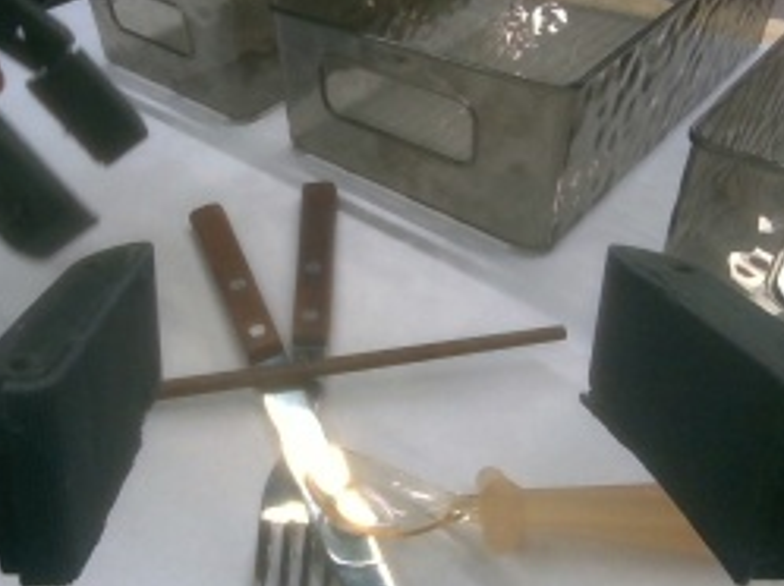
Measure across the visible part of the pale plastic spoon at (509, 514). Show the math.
Real size ~ 1.7 cm
Edge pixels: (506, 551), (513, 485)
Size in pixels = sqrt((513 - 506)**2 + (551 - 485)**2) = 66 px
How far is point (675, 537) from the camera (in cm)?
17.7
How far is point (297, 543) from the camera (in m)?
0.193
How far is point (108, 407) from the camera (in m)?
0.080
